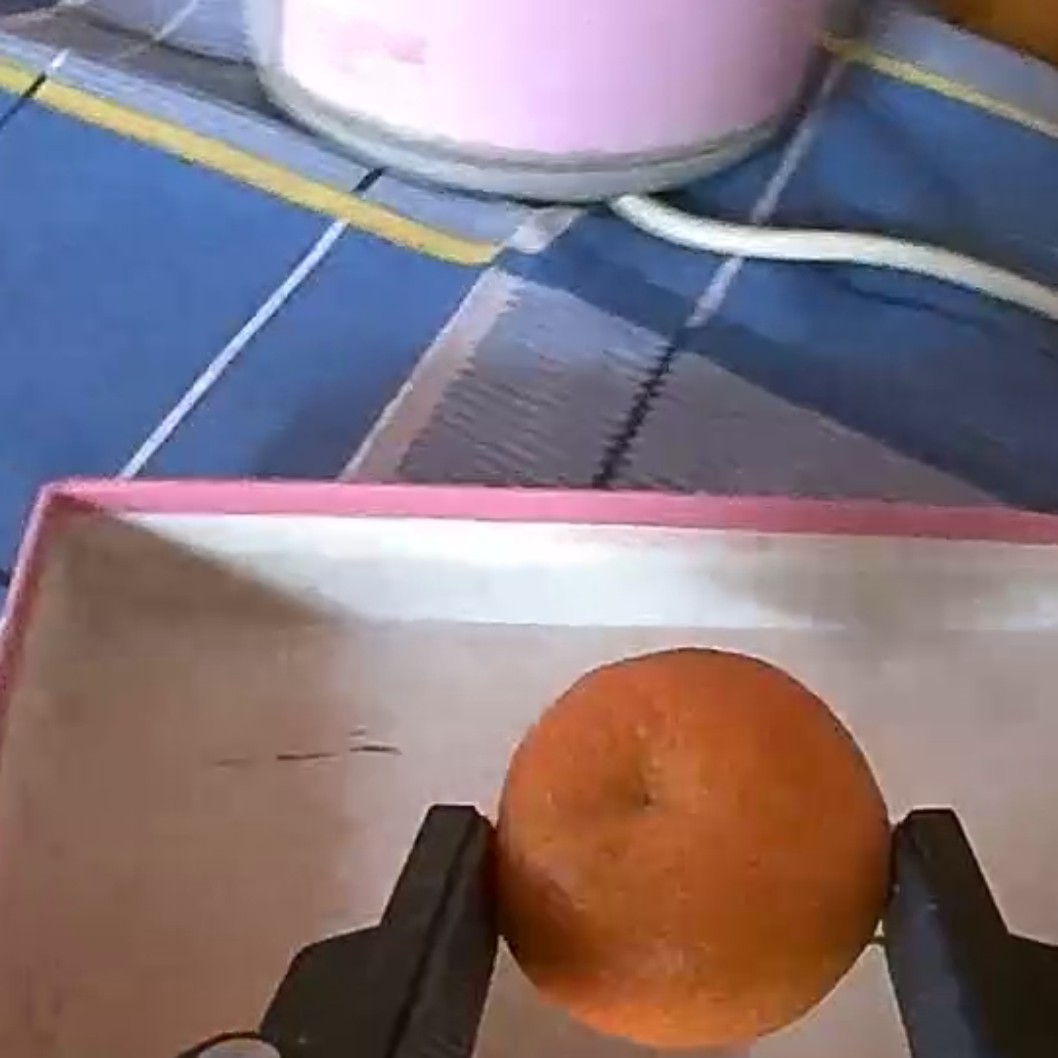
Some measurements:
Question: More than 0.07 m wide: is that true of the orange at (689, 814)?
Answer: nope

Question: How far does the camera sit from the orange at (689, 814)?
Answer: Looks like 10.4 cm.

